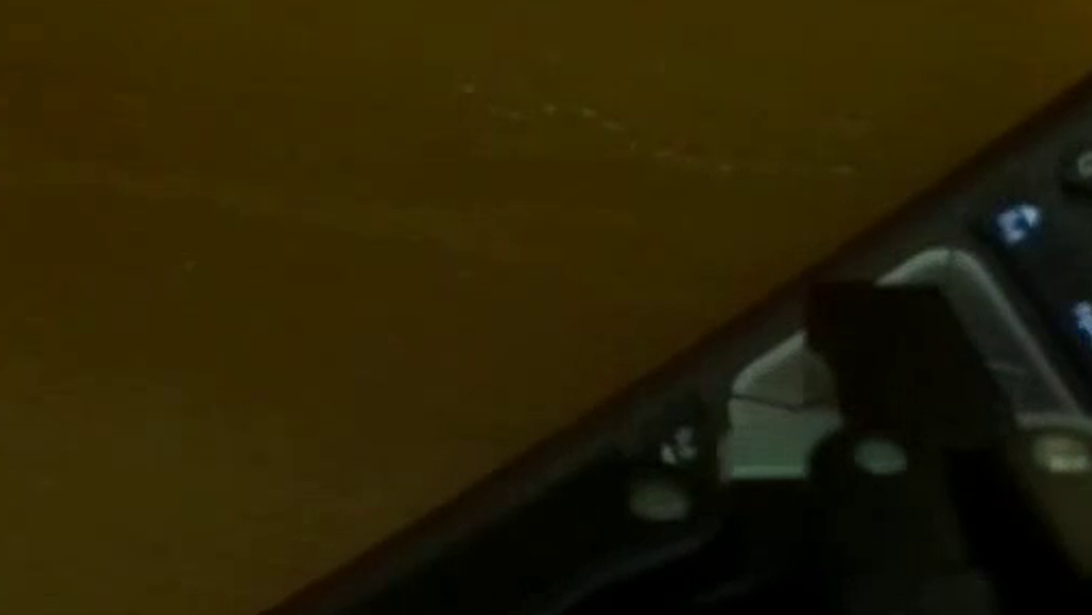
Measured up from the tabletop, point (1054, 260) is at 3 cm.
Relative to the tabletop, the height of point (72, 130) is 0 cm.
